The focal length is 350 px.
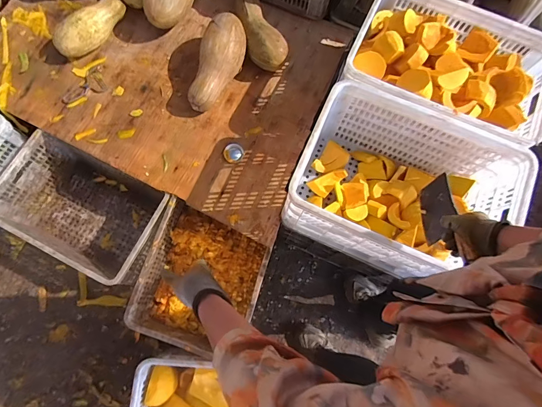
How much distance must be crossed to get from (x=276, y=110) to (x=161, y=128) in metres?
0.387

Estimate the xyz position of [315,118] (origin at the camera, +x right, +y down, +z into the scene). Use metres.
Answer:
(0.148, -0.283, 1.169)

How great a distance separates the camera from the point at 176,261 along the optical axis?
3.814ft

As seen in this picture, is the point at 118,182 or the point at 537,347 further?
the point at 118,182

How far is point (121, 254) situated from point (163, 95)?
0.601 meters

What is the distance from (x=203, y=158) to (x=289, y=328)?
0.675 meters

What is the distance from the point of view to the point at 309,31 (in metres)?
1.255

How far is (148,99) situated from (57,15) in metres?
0.475

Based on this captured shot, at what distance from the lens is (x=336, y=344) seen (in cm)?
124.8

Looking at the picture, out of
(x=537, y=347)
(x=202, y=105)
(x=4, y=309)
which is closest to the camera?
(x=537, y=347)

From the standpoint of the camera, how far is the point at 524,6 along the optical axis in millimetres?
1534

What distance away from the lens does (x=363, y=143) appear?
1.113m

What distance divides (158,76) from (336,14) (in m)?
0.672

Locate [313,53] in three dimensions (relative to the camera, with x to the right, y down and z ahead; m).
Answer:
(0.149, -0.532, 1.243)

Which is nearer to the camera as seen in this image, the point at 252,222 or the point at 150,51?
the point at 252,222

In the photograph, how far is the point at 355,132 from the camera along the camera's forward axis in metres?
1.081

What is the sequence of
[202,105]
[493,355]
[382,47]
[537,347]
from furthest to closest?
[202,105], [382,47], [493,355], [537,347]

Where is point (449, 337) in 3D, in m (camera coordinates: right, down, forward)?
(0.148, 0.111, 0.296)

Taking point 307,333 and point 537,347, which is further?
point 307,333

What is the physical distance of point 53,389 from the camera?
1.141 metres

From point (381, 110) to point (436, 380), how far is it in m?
0.797

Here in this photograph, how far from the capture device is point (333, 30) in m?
1.264

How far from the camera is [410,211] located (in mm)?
1052
